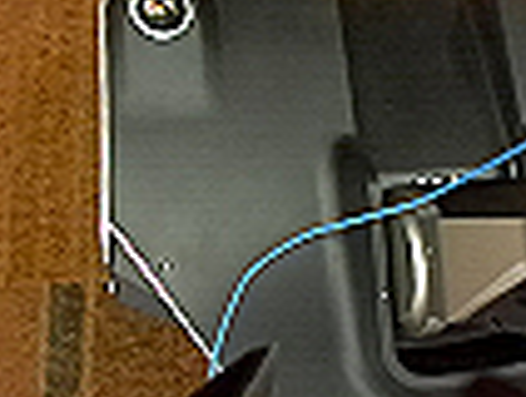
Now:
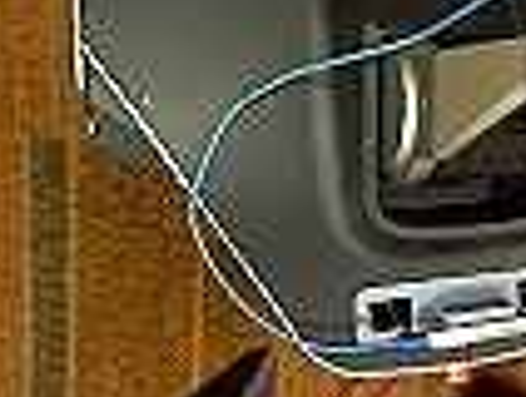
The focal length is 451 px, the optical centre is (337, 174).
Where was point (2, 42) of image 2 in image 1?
[28, 196]
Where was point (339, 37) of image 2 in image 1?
[345, 192]
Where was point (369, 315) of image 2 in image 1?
out of view
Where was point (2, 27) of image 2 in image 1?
[29, 182]
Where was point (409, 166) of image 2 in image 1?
[423, 322]
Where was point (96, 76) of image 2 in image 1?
[121, 251]
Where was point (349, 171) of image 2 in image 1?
[364, 319]
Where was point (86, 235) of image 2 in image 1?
[101, 380]
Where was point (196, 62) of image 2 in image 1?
[213, 226]
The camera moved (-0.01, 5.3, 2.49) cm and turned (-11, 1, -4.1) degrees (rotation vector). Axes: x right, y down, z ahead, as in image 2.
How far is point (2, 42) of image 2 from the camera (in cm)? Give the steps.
In image 1: (28, 196)
Lens distortion: small
Corrected for the turn = (28, 196) rotated by (11, -1, 4.1) degrees = (14, 86)
Disparity in y = 86 - 42 = 44 px
Pixels from centre = 86 - 174 = -88 px
Depth = (focal length * move down - pixels from centre * move ahead) / disparity = (451 * 5.3 - (-88) * 2.49) / 44 = (2390.3 - (-219.12)) / 44 = 2609.42 / 44 = 59.3 cm
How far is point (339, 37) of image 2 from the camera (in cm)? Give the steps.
In image 1: (345, 192)
Lens distortion: small
Corrected for the turn = (345, 192) rotated by (11, -1, 4.1) degrees = (339, 105)
Disparity in y = 105 - 37 = 68 px
Pixels from centre = 105 - 174 = -69 px
Depth = (focal length * move down - pixels from centre * move ahead) / disparity = (451 * 5.3 - (-69) * 2.49) / 68 = (2390.3 - (-171.81)) / 68 = 2562.11 / 68 = 37.7 cm
